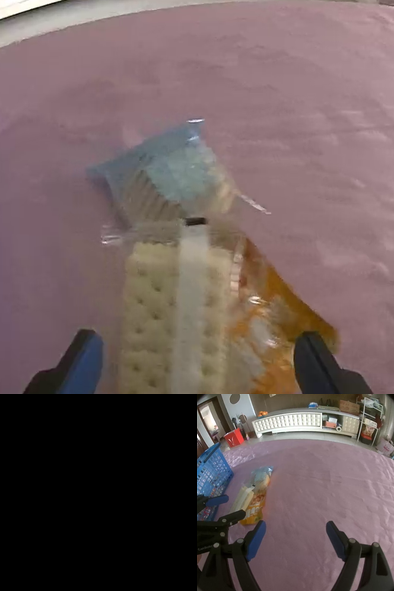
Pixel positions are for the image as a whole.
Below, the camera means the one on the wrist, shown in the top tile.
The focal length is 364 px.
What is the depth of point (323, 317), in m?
0.163
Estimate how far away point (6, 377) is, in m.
0.146
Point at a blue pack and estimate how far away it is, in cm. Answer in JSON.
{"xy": [169, 183], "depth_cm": 17.6}
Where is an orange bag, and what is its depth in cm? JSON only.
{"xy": [267, 364], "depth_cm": 14.8}
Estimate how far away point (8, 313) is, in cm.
16.1
